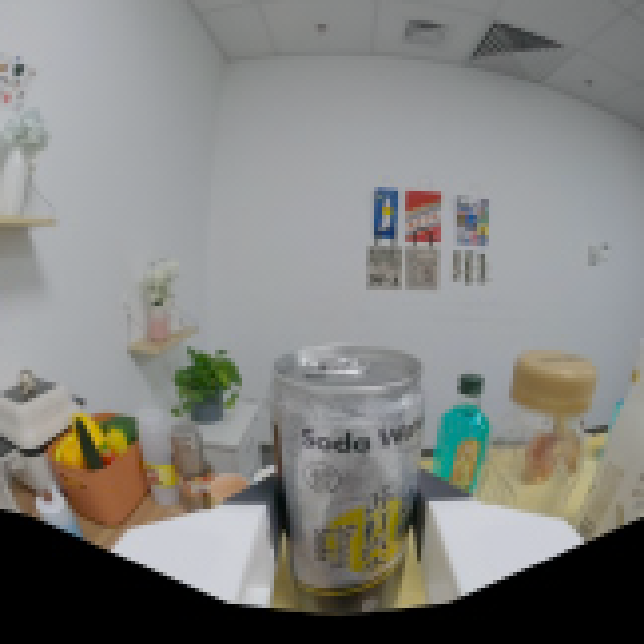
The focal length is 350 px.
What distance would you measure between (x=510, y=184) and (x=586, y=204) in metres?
0.63

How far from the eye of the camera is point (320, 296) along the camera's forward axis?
1.93m

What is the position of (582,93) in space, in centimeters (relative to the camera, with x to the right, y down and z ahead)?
(182.2, -159.4, 147.2)

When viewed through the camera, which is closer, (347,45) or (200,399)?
(200,399)

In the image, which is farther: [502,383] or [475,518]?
[502,383]

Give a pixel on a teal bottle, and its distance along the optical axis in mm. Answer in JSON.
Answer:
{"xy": [463, 435], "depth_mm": 224}

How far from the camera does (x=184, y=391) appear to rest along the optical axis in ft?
4.12

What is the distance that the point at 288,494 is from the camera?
102 millimetres

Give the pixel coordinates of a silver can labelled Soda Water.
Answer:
(351, 479)

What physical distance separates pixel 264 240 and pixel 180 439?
148.9 cm

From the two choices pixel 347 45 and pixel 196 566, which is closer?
pixel 196 566

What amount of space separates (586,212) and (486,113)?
93.6 centimetres

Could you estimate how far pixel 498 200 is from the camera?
1.76 metres

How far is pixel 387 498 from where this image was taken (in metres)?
0.10

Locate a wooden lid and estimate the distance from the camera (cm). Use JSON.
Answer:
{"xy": [550, 407], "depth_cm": 10.9}

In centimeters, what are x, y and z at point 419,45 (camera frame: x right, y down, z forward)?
(55.0, -160.7, 148.0)

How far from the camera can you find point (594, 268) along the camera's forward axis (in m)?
1.78

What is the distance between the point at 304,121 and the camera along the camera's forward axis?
1755mm

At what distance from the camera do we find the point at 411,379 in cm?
9.4

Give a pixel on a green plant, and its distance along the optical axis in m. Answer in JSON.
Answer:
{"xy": [204, 383], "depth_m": 1.279}

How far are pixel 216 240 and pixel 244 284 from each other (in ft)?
1.01
